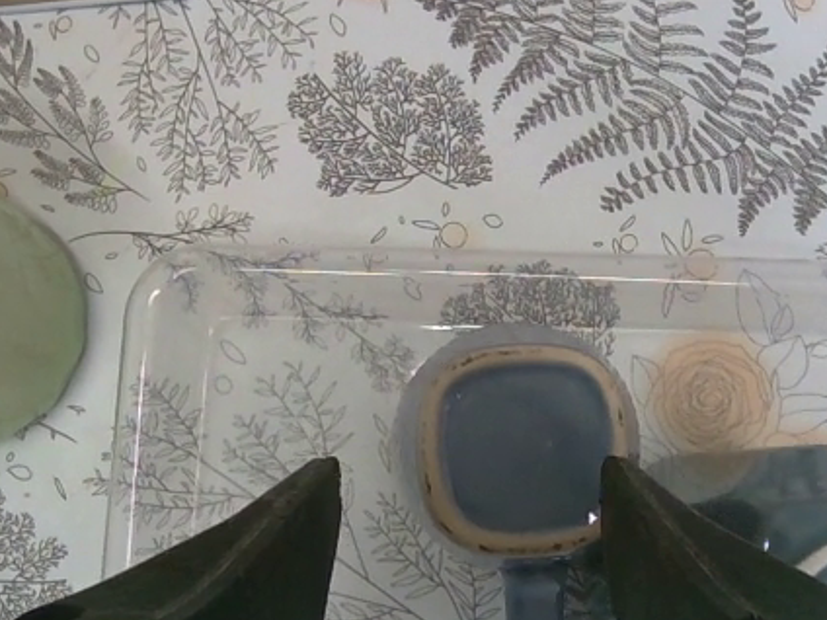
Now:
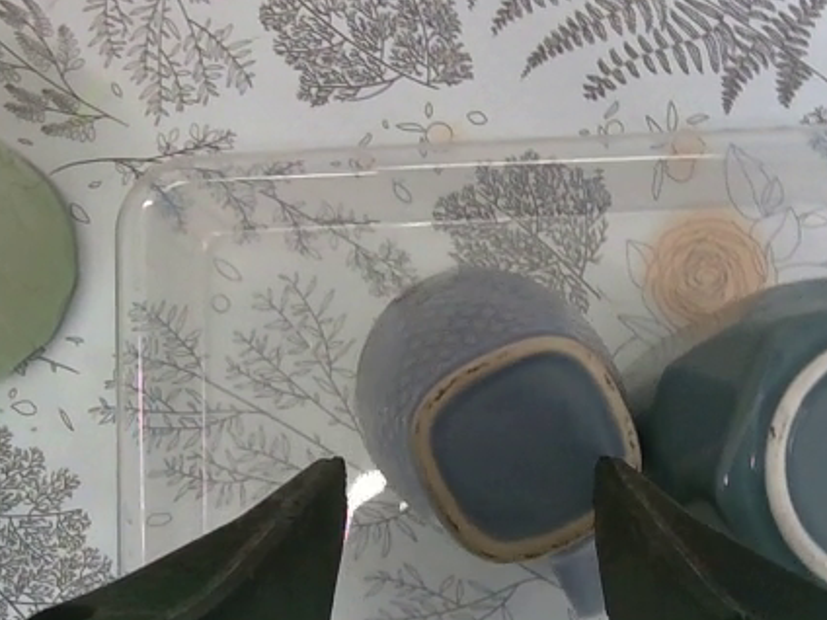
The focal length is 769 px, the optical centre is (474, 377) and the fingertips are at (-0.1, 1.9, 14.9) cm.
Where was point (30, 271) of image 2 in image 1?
[36, 344]
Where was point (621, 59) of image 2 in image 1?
[640, 173]
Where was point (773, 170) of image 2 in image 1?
[785, 298]
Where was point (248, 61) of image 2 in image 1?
[272, 146]
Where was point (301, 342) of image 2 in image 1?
[299, 431]
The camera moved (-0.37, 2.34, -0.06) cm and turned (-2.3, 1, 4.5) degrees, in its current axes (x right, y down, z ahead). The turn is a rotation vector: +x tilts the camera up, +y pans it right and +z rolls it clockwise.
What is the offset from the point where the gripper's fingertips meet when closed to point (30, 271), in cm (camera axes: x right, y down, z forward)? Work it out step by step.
Match in image 1: (36, 344)
Lens distortion: small
Without the rotation = (36, 344) rotated by (2.3, -1, -4.5) degrees = (15, 348)
Shift in y = 348 - 271 = 77 px
Pixels from centre = 348 - 377 = -29 px
Depth = (focal length * move down - pixels from centre * move ahead) / shift = (769 * 2.34 - (-29) * (-0.06)) / 77 = (1799.46 - 1.74) / 77 = 1797.72 / 77 = 23.3 cm
Right of the camera ~ -13.6 cm
Down from the camera ~ -3.2 cm
From the fingertips = (right, down, depth) - fingertips = (-13.6, -3.2, 23.3) - (-0.1, 1.9, 14.9) = (-13.5, -5.1, 8.4) cm
If I closed now, would that point be between the fingertips? no
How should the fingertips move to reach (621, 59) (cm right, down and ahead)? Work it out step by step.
Match in image 1: (640, 173)
Lens distortion: small
Without the rotation = (640, 173) rotated by (2.3, -1, -4.5) degrees = (610, 128)
Shift in y = 128 - 59 = 69 px
Pixels from centre = 128 - 377 = -249 px
Depth = (focal length * move down - pixels from centre * move ahead) / shift = (769 * 2.34 - (-249) * (-0.06)) / 69 = (1799.46 - 14.94) / 69 = 1784.52 / 69 = 25.9 cm
Right of the camera = (x - centre x) * depth / focal length = (621 - 474) * 25.9 / 769 = 5.0 cm
Down from the camera = (y - centre y) * depth / focal length = (59 - 377) * 25.9 / 769 = -10.7 cm
From the fingertips = (right, down, depth) - fingertips = (5.0, -10.7, 25.9) - (-0.1, 1.9, 14.9) = (5.1, -12.6, 11.0) cm
If I closed now, would that point be between the fingertips? no
